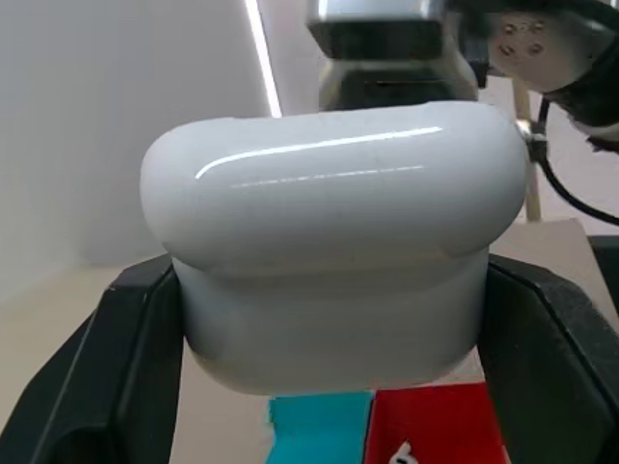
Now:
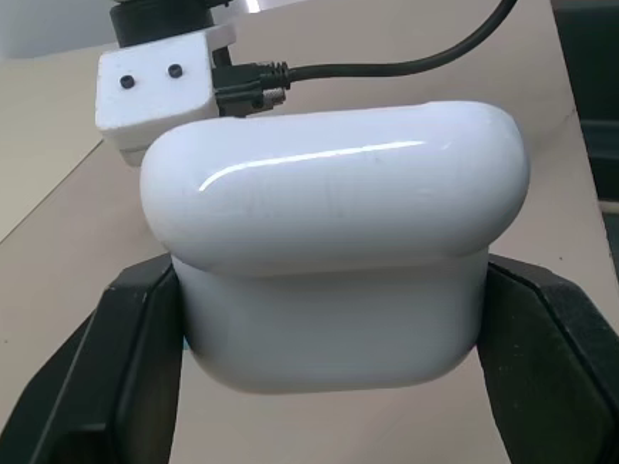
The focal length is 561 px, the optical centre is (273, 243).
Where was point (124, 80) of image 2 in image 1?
hidden
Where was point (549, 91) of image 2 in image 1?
hidden
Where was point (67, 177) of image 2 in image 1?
hidden
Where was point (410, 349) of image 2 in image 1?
moved
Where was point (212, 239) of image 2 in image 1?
moved
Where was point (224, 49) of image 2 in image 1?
hidden
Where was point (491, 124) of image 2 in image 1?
on the gripper
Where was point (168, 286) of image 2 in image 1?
on the gripper
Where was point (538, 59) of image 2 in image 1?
hidden
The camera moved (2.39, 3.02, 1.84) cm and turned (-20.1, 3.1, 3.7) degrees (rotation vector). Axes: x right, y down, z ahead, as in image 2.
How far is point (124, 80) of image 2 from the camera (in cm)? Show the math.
Match in image 1: hidden, so can't triangulate
Depth by eye ≈ 22.2 cm
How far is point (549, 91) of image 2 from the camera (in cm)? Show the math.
Match in image 1: hidden, so can't triangulate
Depth by eye ≈ 37.3 cm
